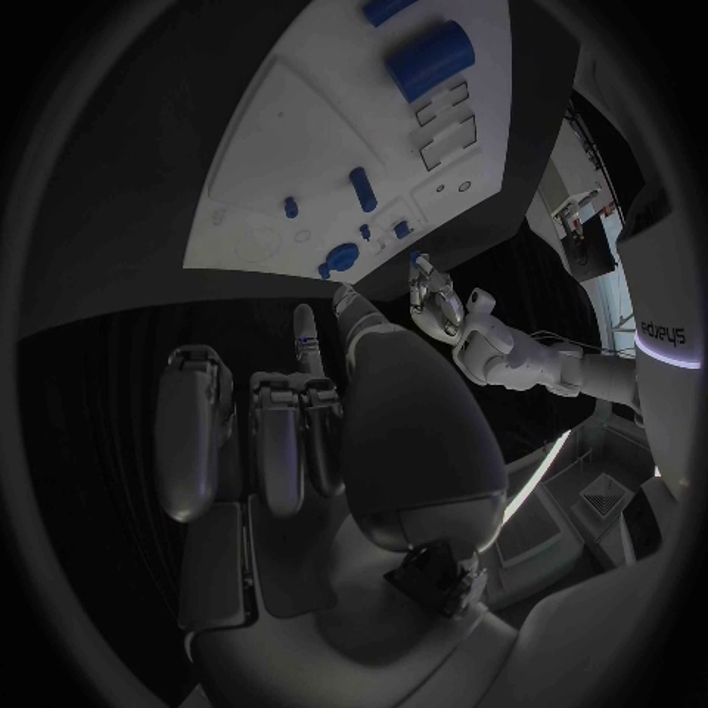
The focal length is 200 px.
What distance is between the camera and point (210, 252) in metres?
0.20

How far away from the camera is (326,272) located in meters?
0.35

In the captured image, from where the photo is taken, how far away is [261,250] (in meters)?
0.24

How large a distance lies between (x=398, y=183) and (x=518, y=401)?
1.20 meters

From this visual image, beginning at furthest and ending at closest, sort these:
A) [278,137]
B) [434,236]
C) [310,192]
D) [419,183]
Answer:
[434,236], [419,183], [310,192], [278,137]

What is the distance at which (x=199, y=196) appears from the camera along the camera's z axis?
135 mm

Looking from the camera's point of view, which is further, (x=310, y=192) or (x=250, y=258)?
(x=250, y=258)

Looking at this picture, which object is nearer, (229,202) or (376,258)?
(229,202)

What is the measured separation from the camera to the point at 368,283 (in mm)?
563

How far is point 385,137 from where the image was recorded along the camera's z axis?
0.15 meters

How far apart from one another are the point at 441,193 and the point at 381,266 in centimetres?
23.9

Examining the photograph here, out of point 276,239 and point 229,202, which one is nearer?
point 229,202

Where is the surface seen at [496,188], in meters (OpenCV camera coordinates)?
(0.273, -0.246, 0.259)

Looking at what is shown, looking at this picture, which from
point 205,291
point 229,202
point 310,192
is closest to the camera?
point 229,202

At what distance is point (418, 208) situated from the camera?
0.28 m

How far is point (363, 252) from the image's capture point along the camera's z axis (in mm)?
376

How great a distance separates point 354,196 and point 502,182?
300mm

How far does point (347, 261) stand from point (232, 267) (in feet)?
0.64

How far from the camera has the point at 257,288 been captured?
1.131 ft

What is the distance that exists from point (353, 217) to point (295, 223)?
0.09 metres

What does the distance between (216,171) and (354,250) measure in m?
0.25

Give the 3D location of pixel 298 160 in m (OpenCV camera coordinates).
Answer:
(-0.044, -0.133, 0.136)

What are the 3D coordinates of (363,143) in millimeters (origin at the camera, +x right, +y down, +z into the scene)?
(13, -154, 143)
